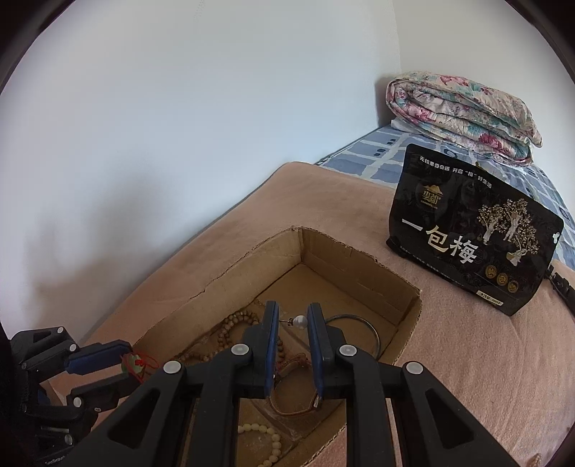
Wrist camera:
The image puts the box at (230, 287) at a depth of 228 mm.
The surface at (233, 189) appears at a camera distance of 417 mm.
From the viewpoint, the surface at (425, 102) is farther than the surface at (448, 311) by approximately 404 mm.
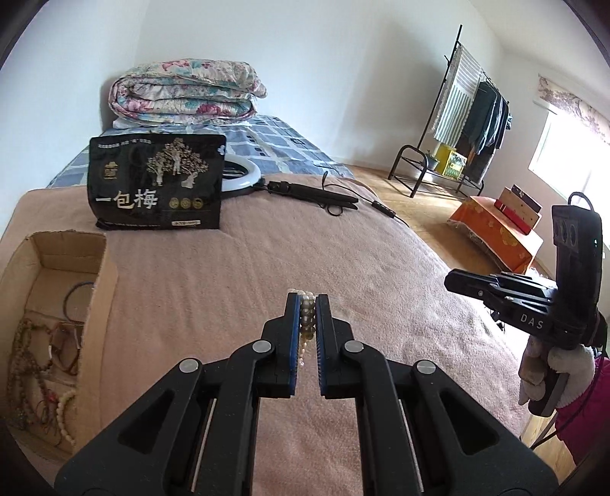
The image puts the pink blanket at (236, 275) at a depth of 302 mm.
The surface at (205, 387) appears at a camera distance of 63 mm.
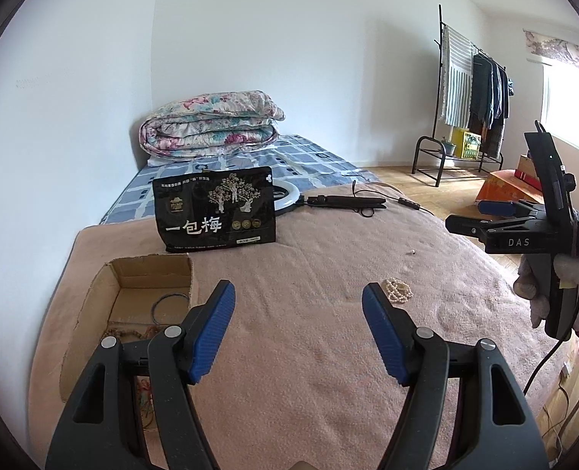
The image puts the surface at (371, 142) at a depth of 1867 mm.
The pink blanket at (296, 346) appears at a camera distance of 277 mm.
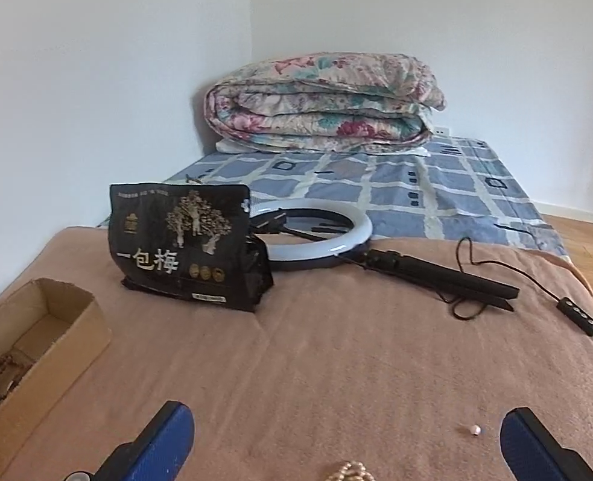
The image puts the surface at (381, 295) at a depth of 450 mm.
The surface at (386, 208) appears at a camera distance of 727 mm.
